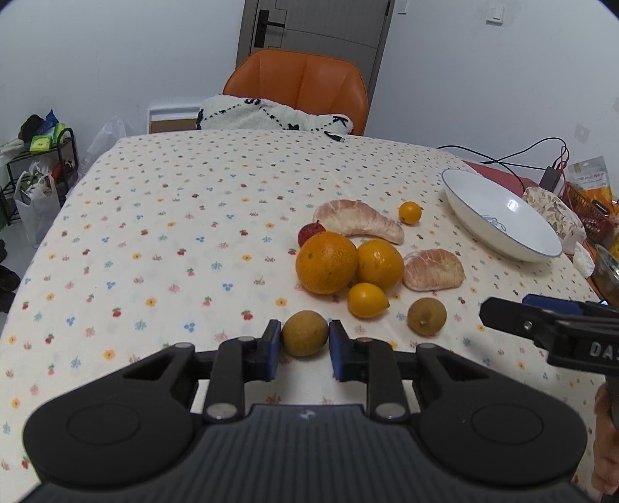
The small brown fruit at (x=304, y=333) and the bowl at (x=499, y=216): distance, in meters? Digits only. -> 0.391
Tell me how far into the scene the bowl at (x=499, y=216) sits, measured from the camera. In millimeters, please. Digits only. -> 373
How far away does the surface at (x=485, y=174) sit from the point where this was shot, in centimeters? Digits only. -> 57.3
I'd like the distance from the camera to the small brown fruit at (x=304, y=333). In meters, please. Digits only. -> 0.147
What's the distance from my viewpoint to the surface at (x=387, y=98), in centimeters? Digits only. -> 153.3
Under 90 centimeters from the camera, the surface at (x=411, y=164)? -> Yes.
